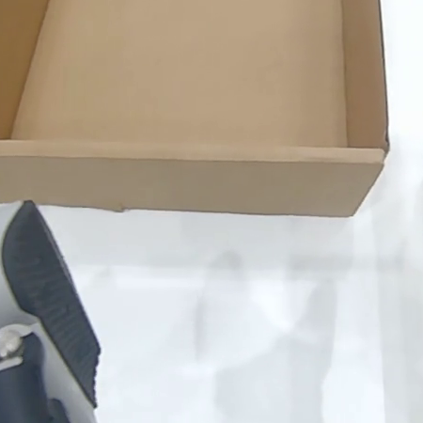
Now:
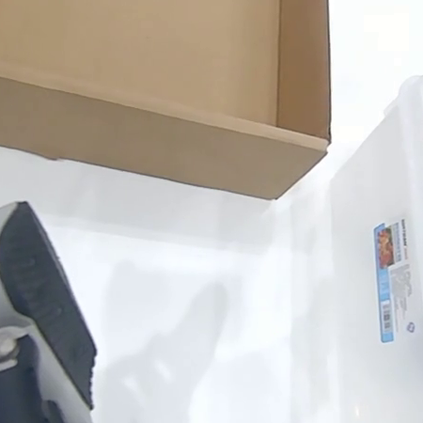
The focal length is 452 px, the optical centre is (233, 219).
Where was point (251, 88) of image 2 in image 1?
[316, 93]
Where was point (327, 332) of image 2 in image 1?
out of view
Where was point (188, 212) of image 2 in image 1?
[256, 244]
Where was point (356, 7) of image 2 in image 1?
out of view
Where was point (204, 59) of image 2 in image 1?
[261, 74]
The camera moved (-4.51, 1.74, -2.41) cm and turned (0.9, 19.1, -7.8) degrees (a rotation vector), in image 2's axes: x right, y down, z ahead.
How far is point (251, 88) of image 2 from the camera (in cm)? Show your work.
Match in image 1: (316, 93)
Lens distortion: small
Corrected for the turn = (316, 93) rotated by (-0.9, -19.1, 7.8) degrees = (180, 104)
Shift in x = 180 - 251 = -71 px
Pixels from centre = 180 - 233 = -53 px
Depth = (focal length * move right - pixels from centre * move ahead) / shift = (452 * (-4.51) - (-53) * (-2.41)) / (-71) = (-2038.52 - 127.73) / (-71) = -2166.25 / (-71) = 30.5 cm
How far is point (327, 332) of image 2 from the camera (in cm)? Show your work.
Match in image 1: out of view, so can't triangulate
Depth: about 26.5 cm
